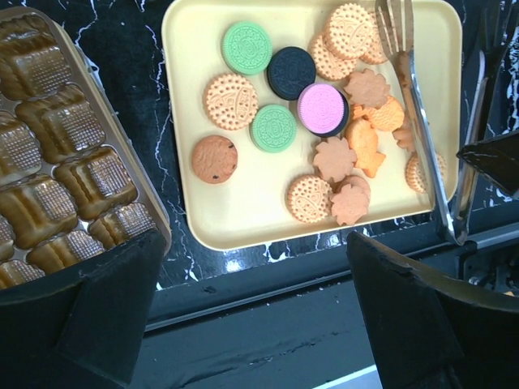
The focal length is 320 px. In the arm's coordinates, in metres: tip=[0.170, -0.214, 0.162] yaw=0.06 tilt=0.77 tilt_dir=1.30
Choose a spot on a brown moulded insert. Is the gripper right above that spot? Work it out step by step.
Brown moulded insert: at (98, 180)
Where the gripper would land: (208, 195)
Gap right in the image ~ -0.084 m
Gap up in the image ~ 0.019 m
Image right, in the arm's axes = (cos(yaw), sin(yaw)) = (cos(0.06), sin(0.06)) = (0.998, 0.060)
Image up, in the arm's axes = (-sin(yaw), cos(yaw)) = (-0.060, 0.998)
Move = gap right * image right + gap up * image up = -0.084 * (0.998, 0.060) + 0.019 * (-0.060, 0.998) = (-0.085, 0.014) m
Goal = tip + move = (0.170, -0.214) + (-0.085, 0.014) = (0.085, -0.200) m
Distance to move = sqrt((-0.085)**2 + 0.014**2) = 0.086 m
Lined up (within 0.02 m)? 0.086 >= 0.02, so no
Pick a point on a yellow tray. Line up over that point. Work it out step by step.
Yellow tray: at (242, 212)
Where the gripper would land: (208, 195)
Gap right in the image ~ 0.031 m
Gap up in the image ~ -0.018 m
Image right, in the arm's axes = (cos(yaw), sin(yaw)) = (cos(0.06), sin(0.06)) = (0.998, 0.060)
Image up, in the arm's axes = (-sin(yaw), cos(yaw)) = (-0.060, 0.998)
Move = gap right * image right + gap up * image up = 0.031 * (0.998, 0.060) + (-0.018) * (-0.060, 0.998) = (0.032, -0.016) m
Goal = tip + move = (0.170, -0.214) + (0.032, -0.016) = (0.202, -0.230) m
Distance to move = sqrt(0.032**2 + (-0.016)**2) = 0.036 m
Lined up before moving (within 0.02 m)? 0.036 >= 0.02, so no
